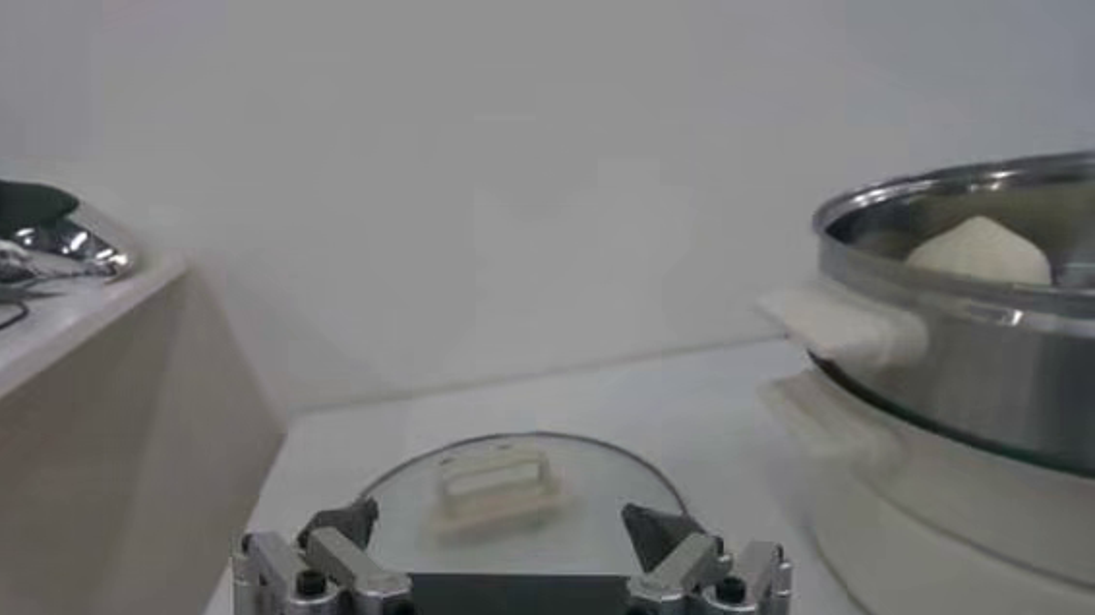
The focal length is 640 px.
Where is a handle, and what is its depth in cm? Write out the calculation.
Pixel: (852, 329)
Opposite edges: (766, 296), (919, 356)
Span in pixels = sqrt((919 - 766)**2 + (356 - 296)**2) = 164 px
Real span ~ 7.8 cm
Distance = focal length * real span / span in pixels = 640 * 7.8 / 164 = 30.4 cm
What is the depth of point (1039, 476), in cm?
25.4
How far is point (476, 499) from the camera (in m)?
0.47
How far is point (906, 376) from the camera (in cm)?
29.1
